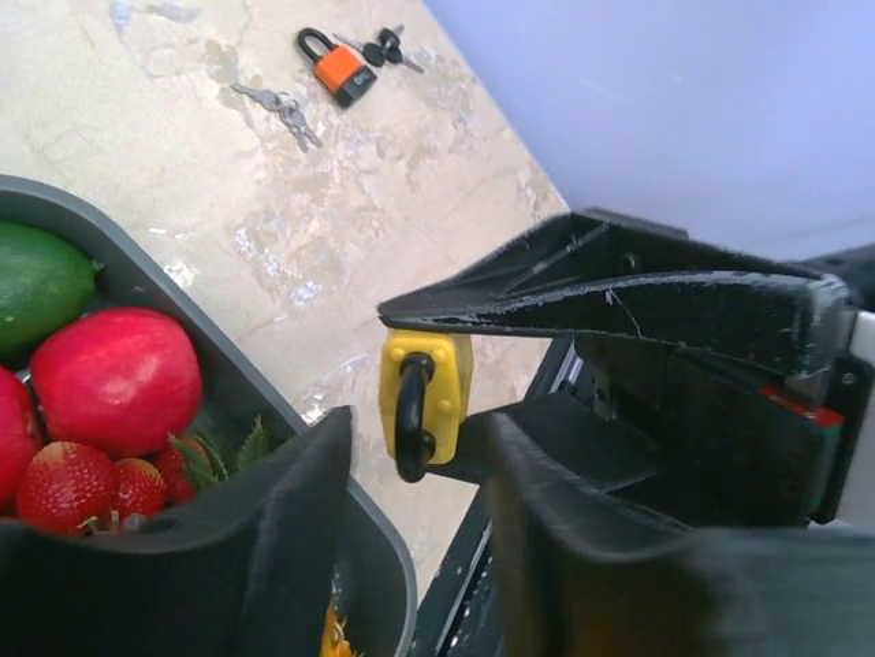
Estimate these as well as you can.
The yellow OPEL padlock near <427, 368> is at a depth of 161mm.
The physical length of the small orange padlock near <338, 69> comes to roughly 76mm.
The small orange padlock near <338, 69> sits 462mm from the camera.
